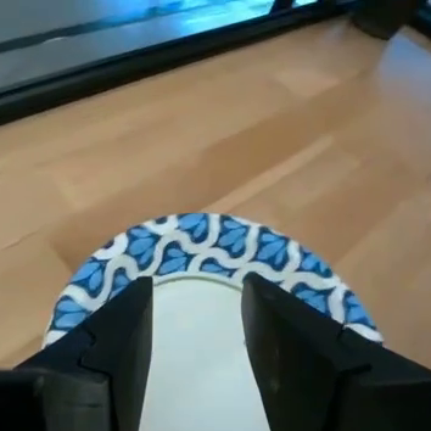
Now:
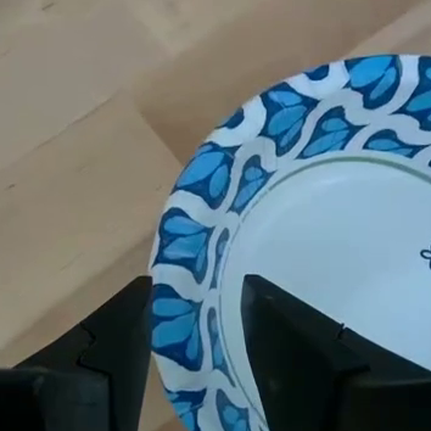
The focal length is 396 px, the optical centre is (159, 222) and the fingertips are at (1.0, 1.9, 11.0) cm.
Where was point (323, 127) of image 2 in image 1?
[168, 254]
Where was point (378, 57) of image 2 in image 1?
[196, 213]
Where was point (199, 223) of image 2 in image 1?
[81, 306]
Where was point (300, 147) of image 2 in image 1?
[155, 266]
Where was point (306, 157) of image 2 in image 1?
[161, 274]
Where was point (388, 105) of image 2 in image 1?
[207, 241]
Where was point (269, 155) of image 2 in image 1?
[132, 268]
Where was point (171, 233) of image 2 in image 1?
[61, 311]
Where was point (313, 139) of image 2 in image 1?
[163, 261]
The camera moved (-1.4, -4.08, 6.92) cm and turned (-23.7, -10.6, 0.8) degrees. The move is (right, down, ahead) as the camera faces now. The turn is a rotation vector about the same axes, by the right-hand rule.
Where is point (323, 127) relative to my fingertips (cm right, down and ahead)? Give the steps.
Match in image 1: (168, 254)
Lens distortion: small
With the camera's turn undone = (168, 254) rotated by (23.7, 10.6, -0.8) degrees = (245, 83)
Shift in x = 245 − 323 = -78 px
Pixels from centre = 245 − 159 = 86 px
Depth = (focal length × move right − pixels from centre × move ahead) ÷ shift = (396 × (-1.4) − 86 × 6.92) ÷ (-78) = (-554.4 − 595.12) ÷ (-78) = -1149.52 ÷ (-78) = 14.7 cm
Right of the camera = (x − centre x) × depth ÷ focal length = (323 − 159) × 14.7 ÷ 396 = 6.1 cm
Down from the camera = (y − centre y) × depth ÷ focal length = (127 − 222) × 14.7 ÷ 396 = -3.5 cm
From the fingertips = (right, down, depth) − fingertips = (6.1, -3.5, 14.7) − (1.0, 1.9, 11.0) = (5.1, -5.4, 3.7) cm
If I closed now, would that point be between the fingertips? no
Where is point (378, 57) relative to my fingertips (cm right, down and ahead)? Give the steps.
Match in image 1: (196, 213)
Lens distortion: small
With the camera's turn undone = (196, 213) rotated by (23.7, 10.6, -0.8) degrees = (280, 32)
Shift in x = 280 − 378 = -98 px
Pixels from centre = 280 − 159 = 121 px
Depth = (focal length × move right − pixels from centre × move ahead) ÷ shift = (396 × (-1.4) − 121 × 6.92) ÷ (-98) = (-554.4 − 837.32) ÷ (-98) = -1391.72 ÷ (-98) = 14.2 cm
Right of the camera ≈ 8.0 cm
Down from the camera ≈ -6.0 cm
From the fingertips = (right, down, depth) − fingertips = (8.0, -6.0, 14.2) − (1.0, 1.9, 11.0) = (7.0, -7.9, 3.2) cm
If I closed now, would that point be between the fingertips? no
